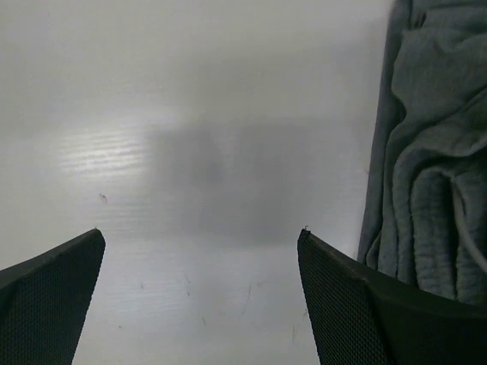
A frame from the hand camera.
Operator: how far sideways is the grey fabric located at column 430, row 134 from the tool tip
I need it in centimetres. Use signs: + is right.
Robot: 15.7
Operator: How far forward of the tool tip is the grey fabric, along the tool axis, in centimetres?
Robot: 10.1
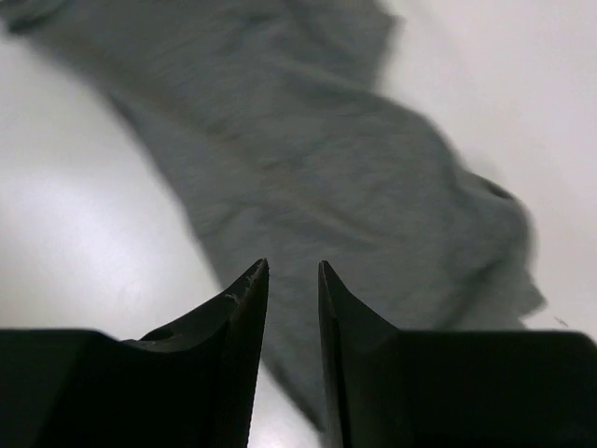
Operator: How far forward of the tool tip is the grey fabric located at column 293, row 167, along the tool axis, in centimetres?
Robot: 13.8
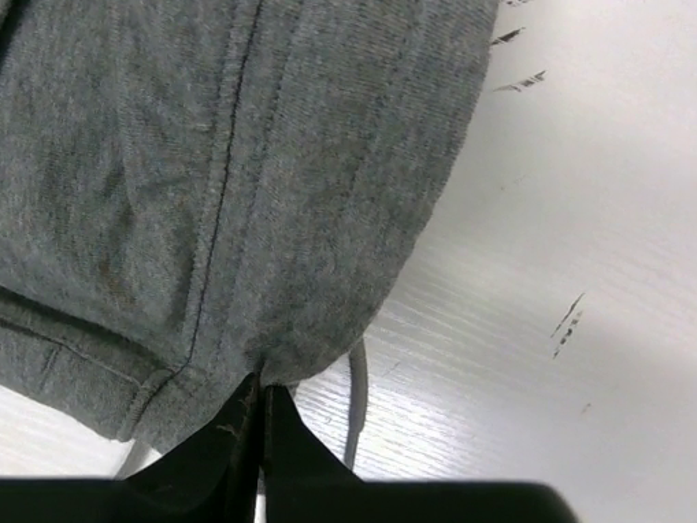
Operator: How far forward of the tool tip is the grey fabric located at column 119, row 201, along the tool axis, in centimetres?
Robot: 4.5
